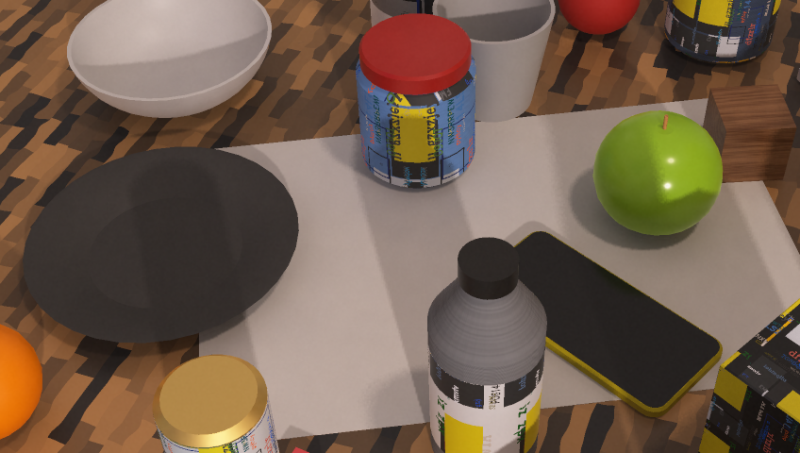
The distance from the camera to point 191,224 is 79.9 centimeters.
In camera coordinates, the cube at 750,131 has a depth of 78.2 centimeters.
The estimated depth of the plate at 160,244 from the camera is 78.6 centimeters.
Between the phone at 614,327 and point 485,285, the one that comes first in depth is point 485,285.
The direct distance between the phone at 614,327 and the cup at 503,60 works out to 21.5 centimeters.
